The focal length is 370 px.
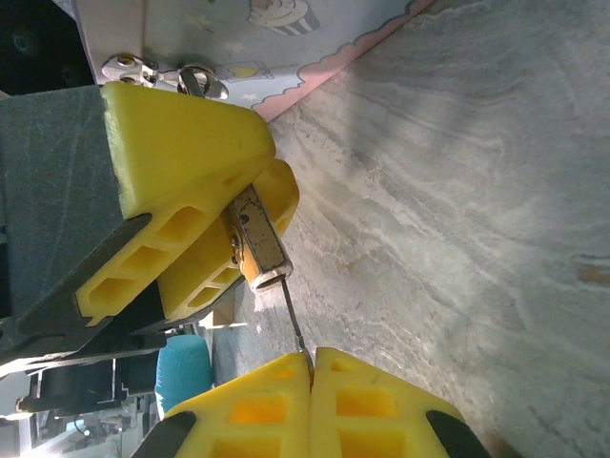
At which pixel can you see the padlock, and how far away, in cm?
[256, 236], 9.3 cm

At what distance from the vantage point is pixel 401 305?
0.304 ft

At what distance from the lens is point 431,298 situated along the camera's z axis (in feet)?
0.273

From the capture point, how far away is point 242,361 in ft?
0.750

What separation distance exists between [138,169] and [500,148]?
71mm

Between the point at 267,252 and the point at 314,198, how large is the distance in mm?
52

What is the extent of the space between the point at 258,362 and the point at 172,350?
12.7 centimetres

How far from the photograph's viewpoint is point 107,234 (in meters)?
0.076

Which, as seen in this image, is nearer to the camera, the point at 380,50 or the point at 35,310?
the point at 35,310

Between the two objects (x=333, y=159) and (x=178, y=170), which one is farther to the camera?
(x=333, y=159)

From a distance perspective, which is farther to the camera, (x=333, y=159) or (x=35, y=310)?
(x=333, y=159)

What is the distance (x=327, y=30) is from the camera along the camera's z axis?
9.4 cm

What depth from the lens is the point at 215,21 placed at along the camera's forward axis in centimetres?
8.7

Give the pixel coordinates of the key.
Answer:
[294, 316]

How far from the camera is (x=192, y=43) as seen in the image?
0.098 m

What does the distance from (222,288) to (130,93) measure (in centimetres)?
7.1

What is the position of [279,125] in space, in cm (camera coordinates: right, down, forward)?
(-1.2, -4.8, 17.4)

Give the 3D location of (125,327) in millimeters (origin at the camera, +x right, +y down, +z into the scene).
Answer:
(-59, 32, 121)

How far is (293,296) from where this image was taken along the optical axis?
0.156 metres
